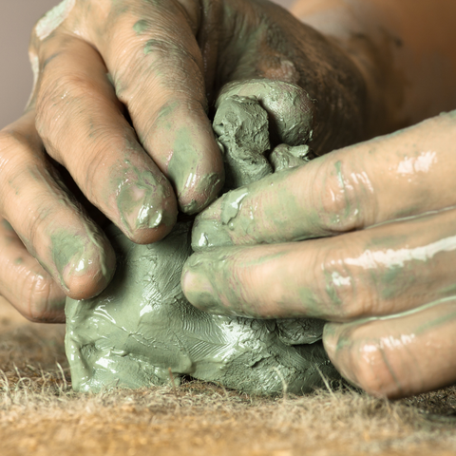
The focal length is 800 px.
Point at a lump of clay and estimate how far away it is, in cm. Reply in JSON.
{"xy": [160, 303], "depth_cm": 19.9}
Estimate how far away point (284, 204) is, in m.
0.18
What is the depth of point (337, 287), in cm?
16.7
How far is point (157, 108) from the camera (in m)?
0.19
